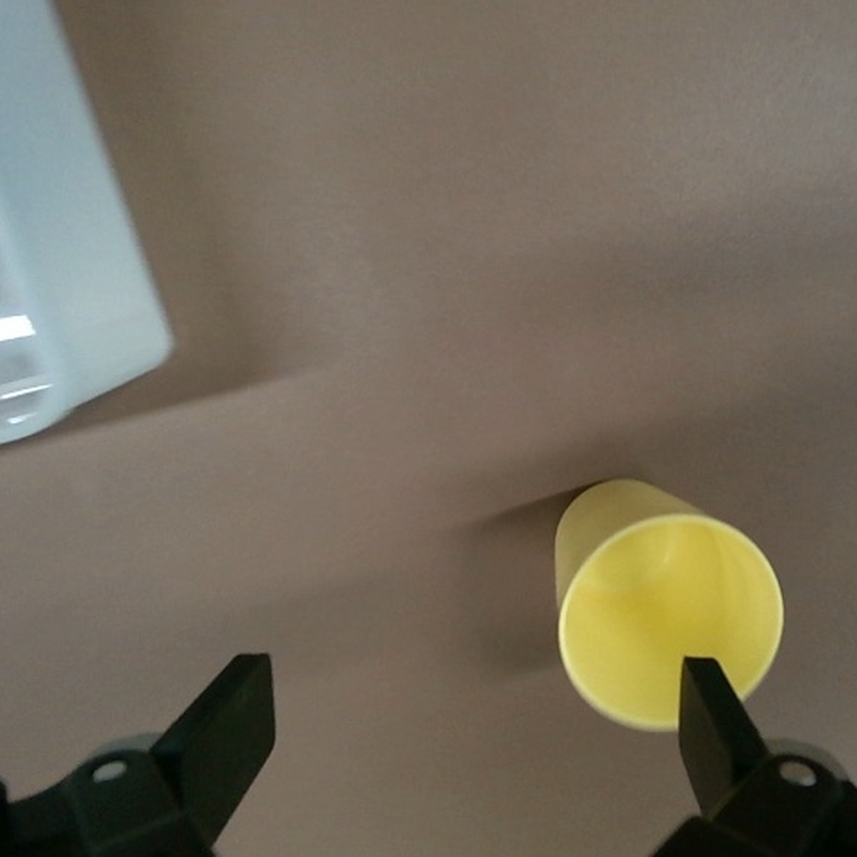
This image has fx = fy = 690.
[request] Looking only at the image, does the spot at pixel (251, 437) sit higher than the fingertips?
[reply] yes
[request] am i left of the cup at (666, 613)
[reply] yes
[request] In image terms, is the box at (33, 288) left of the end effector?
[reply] yes
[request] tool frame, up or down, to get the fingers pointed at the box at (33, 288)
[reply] up
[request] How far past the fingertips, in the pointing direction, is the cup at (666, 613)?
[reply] 0.118 meters
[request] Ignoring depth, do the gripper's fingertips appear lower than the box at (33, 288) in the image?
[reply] yes
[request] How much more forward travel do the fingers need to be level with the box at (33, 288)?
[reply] 0.023 meters
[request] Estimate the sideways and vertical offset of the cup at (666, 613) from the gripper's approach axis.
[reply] right by 0.070 meters; down by 0.021 meters
